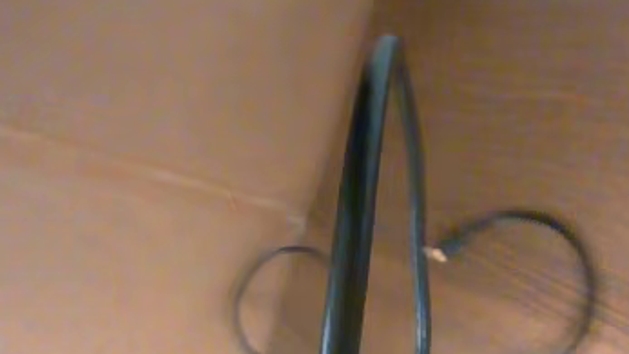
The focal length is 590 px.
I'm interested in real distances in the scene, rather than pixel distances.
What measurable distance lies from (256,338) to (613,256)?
39.9 centimetres

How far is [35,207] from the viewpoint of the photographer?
1.667ft

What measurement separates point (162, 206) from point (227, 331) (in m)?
0.164

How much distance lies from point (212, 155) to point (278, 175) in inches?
3.23

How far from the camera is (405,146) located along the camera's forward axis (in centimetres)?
57.9

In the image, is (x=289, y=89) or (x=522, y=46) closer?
(x=522, y=46)

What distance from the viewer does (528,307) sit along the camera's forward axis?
45.4 cm

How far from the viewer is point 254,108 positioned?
61.7 cm

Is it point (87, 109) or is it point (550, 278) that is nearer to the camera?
point (550, 278)

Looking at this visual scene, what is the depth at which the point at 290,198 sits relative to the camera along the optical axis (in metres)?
0.663

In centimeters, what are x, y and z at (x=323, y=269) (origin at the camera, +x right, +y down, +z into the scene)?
(1.1, 10.1, 64.0)

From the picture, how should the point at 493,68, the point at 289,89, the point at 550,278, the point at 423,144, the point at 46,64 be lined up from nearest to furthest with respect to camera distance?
the point at 550,278
the point at 46,64
the point at 493,68
the point at 423,144
the point at 289,89

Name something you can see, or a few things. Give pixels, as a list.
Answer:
- thin black cord (359, 189)

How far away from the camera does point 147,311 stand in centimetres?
58.3

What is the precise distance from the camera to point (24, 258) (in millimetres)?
509

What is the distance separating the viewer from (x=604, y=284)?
1.362 ft

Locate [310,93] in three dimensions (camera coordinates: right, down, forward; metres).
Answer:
(-0.003, -0.092, 0.656)

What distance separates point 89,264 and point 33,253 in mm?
49
